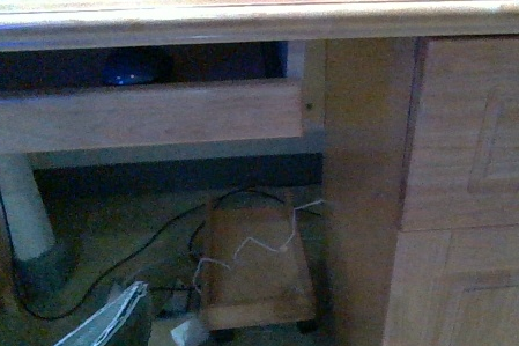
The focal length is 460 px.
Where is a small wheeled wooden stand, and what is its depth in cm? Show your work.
Position in the image: (257, 267)
Edges: (204, 275), (306, 268)
Apparent size = √((306 − 204)² + (275 − 268)²) = 102 px
Real size ≈ 24.3 cm
Depth = focal length × real size / apparent size = 460 × 24.3 / 102 = 109.6 cm
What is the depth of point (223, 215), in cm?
129.9
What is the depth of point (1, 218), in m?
1.082
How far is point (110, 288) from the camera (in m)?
1.223
